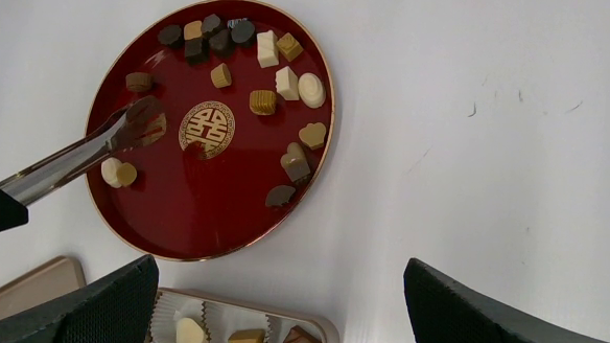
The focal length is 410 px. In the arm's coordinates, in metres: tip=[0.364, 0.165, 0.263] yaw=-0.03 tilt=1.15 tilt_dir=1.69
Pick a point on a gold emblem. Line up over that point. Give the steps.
Gold emblem: pixel (207, 126)
Spot straight below the gripper: (365, 300)
Offset right in the picture ≈ -0.169 m
Offset up in the picture ≈ 0.193 m
Picture right, in the arm's axes = (cos(yaw), sin(yaw)) = (cos(-0.03), sin(-0.03)) = (1.000, -0.030)
Picture up, in the arm's axes = (-sin(yaw), cos(yaw)) = (0.030, 1.000)
Move = offset right × picture right + offset up × picture up = -0.169 × (1.000, -0.030) + 0.193 × (0.030, 1.000) = (-0.163, 0.198) m
Target = tip + move = (0.364, 0.165) + (-0.163, 0.198) = (0.201, 0.363) m
Length of the move = √((-0.163)² + 0.198²) = 0.256 m
Already lined up (within 0.02 m)? 0.256 ≥ 0.02, so no
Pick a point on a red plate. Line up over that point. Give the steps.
Red plate: pixel (191, 209)
Spot straight below the gripper: (365, 300)
Offset right in the picture ≈ -0.183 m
Offset up in the picture ≈ 0.097 m
Picture right, in the arm's axes = (cos(yaw), sin(yaw)) = (cos(-0.03), sin(-0.03)) = (1.000, -0.030)
Picture up, in the arm's axes = (-sin(yaw), cos(yaw)) = (0.030, 1.000)
Move = offset right × picture right + offset up × picture up = -0.183 × (1.000, -0.030) + 0.097 × (0.030, 1.000) = (-0.180, 0.102) m
Target = tip + move = (0.364, 0.165) + (-0.180, 0.102) = (0.184, 0.267) m
Length of the move = √((-0.180)² + 0.102²) = 0.207 m
Already lined up (within 0.02 m)? 0.207 ≥ 0.02, so no
